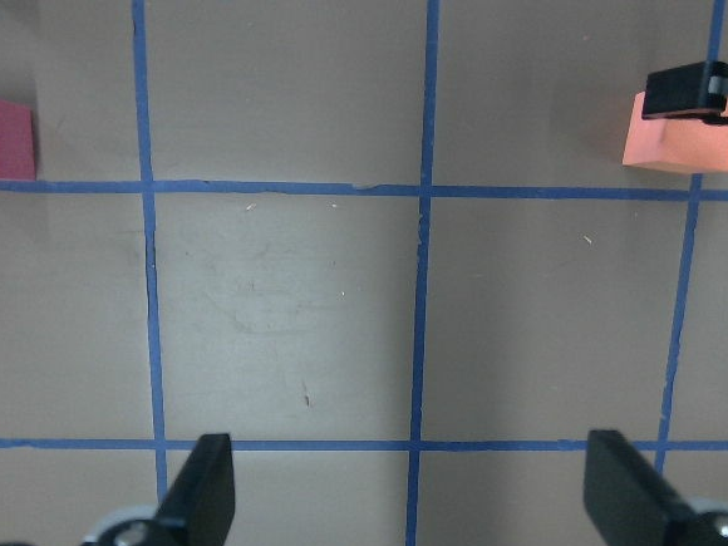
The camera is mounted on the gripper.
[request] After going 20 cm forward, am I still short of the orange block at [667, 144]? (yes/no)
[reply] Yes
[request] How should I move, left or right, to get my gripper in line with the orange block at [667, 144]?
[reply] I'm going with right.
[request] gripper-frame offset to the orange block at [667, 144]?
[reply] It's 21.1 cm to the right, 9.4 cm up and 31.9 cm forward in the gripper's frame.
